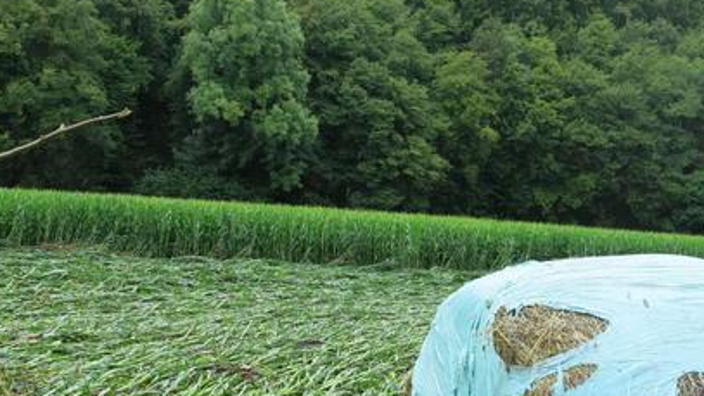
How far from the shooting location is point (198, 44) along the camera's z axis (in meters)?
36.7

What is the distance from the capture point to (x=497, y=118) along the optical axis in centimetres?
4171

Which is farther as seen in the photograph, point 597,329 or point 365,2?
point 365,2

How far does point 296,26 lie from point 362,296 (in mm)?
28349

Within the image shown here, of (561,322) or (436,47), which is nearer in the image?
(561,322)

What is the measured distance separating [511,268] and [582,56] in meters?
47.4

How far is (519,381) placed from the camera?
2.71 metres

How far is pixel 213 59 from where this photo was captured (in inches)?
1449

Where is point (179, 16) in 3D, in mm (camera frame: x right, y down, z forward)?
(-8736, -9177, 46190)

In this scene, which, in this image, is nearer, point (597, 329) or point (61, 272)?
point (597, 329)

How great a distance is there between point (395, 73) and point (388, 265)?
85.3ft

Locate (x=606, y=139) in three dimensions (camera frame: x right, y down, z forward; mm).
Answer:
(11431, -2644, 40954)

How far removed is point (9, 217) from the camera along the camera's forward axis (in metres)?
14.7

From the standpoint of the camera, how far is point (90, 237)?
49.6 feet

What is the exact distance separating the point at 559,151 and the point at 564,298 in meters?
40.2

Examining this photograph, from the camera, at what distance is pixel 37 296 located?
27.8 feet

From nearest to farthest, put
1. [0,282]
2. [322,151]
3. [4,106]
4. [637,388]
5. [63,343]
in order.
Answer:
[637,388]
[63,343]
[0,282]
[4,106]
[322,151]

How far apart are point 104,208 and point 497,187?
28887 mm

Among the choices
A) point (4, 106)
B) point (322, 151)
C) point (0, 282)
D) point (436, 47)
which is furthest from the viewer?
point (436, 47)

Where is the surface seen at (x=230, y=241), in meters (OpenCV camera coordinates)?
(-2.04, 0.73, 15.43)

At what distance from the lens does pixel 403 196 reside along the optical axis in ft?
125

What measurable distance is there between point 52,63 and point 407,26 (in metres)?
17.5

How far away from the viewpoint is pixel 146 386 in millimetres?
4960
